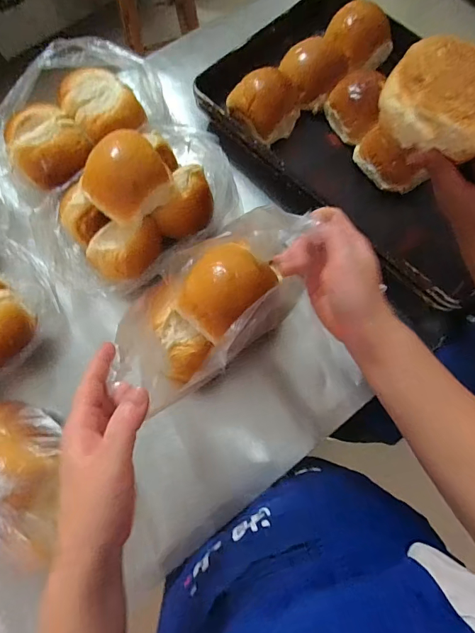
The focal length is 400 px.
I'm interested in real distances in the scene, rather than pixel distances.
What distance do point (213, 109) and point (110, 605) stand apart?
28.00 inches

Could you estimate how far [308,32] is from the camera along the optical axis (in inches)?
33.48

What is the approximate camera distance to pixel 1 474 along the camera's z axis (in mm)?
443

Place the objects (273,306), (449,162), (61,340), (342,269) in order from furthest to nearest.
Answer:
(61,340) → (273,306) → (449,162) → (342,269)

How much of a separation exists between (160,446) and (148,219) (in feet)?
1.176

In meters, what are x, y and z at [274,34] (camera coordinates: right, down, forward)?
(0.070, -0.542, 0.775)

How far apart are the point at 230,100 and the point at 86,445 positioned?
65.0 cm

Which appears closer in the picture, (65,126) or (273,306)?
(273,306)

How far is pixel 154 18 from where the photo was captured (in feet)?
6.210

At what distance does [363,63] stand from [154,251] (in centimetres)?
53.1

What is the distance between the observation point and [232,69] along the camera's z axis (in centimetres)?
75.3

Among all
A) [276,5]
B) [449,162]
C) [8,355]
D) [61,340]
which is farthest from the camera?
[276,5]

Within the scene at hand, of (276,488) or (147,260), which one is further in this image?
(147,260)

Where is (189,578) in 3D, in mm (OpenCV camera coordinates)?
(-55, 304, 467)

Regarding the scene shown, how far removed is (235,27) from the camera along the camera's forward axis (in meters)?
0.857

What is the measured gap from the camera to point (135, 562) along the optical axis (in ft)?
1.795

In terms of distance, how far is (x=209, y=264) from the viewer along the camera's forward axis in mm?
512

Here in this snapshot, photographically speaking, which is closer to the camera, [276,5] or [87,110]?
[87,110]

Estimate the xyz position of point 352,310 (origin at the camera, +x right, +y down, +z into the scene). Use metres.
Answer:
(0.100, -0.005, 0.350)

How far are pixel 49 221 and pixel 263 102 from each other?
41.0 centimetres

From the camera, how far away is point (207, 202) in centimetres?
68.0

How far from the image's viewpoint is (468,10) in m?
1.878

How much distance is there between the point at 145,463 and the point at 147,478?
0.072 ft
